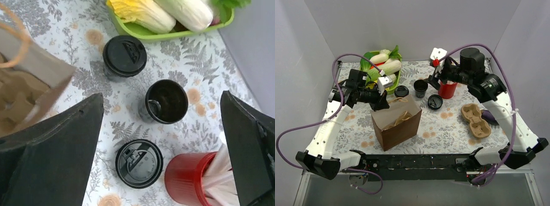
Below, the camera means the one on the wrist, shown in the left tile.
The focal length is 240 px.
1. would the loose black lid seen at x=138, y=163 be more than 20 cm across
(yes/no)
No
2. How much jaw opening does the takeout coffee seen at x=124, y=56 require? Use a full sentence.
The real-world width of the takeout coffee seen at x=124, y=56 is close to 8.7 cm.
